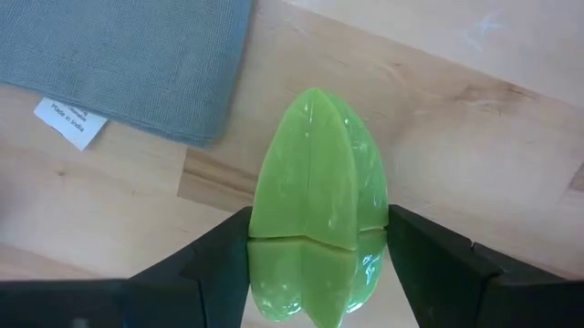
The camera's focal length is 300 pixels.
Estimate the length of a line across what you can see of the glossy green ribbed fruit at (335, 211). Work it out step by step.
Physical size ≈ 4.5 cm
Edge pixels: (254, 197), (387, 220)
Size in pixels = √((387 − 254)² + (220 − 197)²) = 135 px
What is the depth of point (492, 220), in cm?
12.6
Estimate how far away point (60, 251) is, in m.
0.139
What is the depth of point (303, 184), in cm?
9.3
